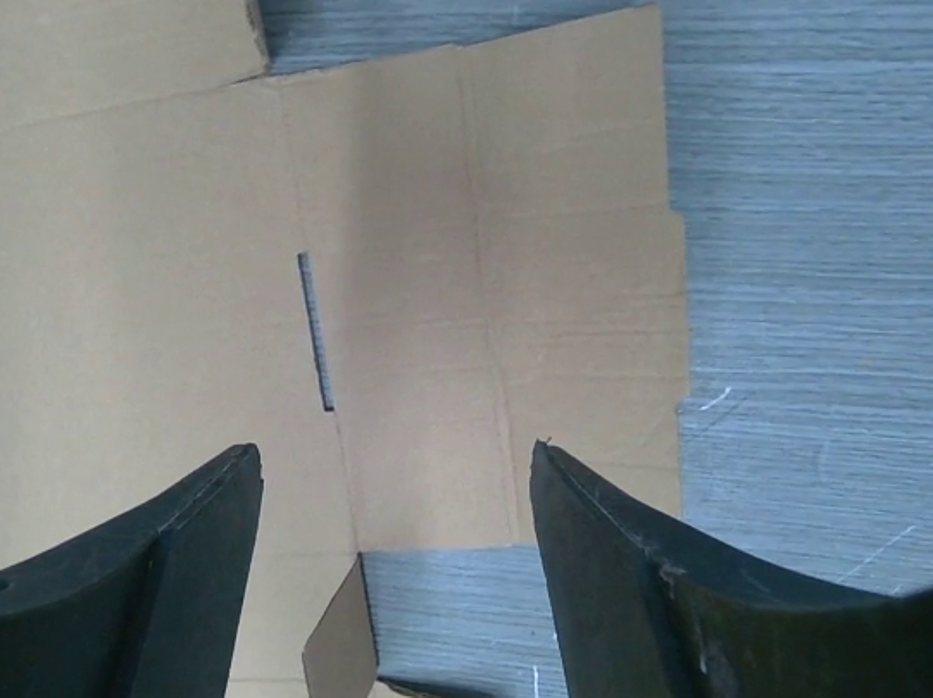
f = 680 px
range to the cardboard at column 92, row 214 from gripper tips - 6.8 inches.
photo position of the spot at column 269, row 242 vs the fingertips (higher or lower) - Higher.
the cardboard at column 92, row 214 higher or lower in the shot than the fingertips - Higher.
